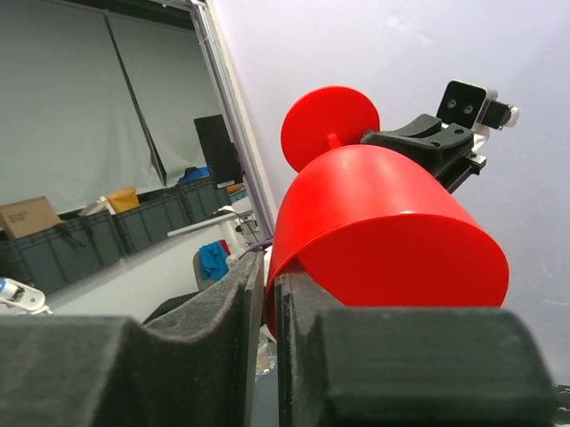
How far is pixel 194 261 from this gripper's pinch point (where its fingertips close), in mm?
2472

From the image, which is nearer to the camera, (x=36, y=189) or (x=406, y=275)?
(x=406, y=275)

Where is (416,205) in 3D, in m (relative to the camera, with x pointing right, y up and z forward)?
(0.043, 0.004, 0.114)

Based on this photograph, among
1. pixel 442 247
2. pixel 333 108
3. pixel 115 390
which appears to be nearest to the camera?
pixel 115 390

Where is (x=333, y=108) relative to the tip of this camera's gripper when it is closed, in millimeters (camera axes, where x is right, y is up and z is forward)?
(41, 92, 93)

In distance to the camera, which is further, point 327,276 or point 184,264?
point 184,264

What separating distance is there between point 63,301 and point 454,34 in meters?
2.326

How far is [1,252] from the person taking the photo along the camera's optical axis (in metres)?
1.850

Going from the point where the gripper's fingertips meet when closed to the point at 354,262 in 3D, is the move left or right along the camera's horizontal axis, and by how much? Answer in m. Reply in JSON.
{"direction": "right", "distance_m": 0.031}

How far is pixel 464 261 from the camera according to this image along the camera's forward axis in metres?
0.119

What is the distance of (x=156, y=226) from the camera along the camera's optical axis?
260.7 centimetres

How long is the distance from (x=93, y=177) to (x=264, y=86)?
222.5 cm

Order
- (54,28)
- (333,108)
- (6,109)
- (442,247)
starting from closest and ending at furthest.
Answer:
(442,247), (333,108), (6,109), (54,28)

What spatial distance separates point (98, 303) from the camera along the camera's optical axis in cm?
221.7

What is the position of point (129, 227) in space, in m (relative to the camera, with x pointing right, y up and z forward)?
(-1.081, -0.072, 2.417)

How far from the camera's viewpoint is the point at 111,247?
7.545ft

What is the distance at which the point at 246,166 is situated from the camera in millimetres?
826

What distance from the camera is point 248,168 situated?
0.826 m

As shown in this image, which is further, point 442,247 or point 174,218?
point 174,218

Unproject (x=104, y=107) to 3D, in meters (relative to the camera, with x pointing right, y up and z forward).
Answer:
(-1.418, 0.860, 2.721)

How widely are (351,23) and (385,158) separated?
2.045 feet

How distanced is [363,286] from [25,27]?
3.146m

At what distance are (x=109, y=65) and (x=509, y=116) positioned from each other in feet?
10.461

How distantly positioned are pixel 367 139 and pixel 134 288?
2.511 metres

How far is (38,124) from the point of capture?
7.559ft

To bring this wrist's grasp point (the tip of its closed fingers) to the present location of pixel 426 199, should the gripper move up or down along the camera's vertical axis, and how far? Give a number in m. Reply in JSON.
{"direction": "up", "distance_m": 0.023}

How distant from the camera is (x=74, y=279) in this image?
2.091 metres
